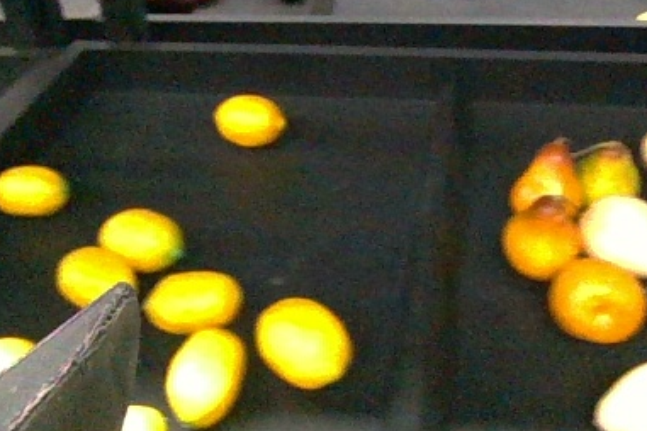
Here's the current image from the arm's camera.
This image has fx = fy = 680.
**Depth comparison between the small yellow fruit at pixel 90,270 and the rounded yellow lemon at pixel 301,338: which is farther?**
small yellow fruit

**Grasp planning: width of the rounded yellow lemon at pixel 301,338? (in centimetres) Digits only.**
8.5

